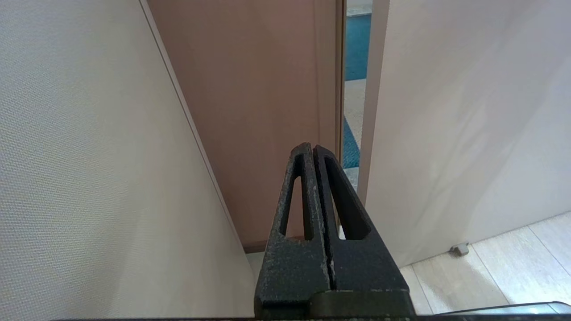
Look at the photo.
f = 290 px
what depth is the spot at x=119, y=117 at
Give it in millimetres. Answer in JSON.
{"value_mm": 327}
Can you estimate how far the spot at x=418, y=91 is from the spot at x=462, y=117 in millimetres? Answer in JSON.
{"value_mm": 130}
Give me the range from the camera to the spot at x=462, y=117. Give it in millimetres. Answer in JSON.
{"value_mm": 564}
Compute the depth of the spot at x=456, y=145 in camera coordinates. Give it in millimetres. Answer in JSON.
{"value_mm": 609}
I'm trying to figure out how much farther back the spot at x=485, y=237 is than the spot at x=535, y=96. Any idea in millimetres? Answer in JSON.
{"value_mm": 342}
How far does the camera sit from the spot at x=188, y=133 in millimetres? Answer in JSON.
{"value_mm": 563}
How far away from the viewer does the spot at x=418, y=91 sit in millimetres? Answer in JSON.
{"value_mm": 507}
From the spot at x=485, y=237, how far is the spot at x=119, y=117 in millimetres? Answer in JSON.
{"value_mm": 1036}
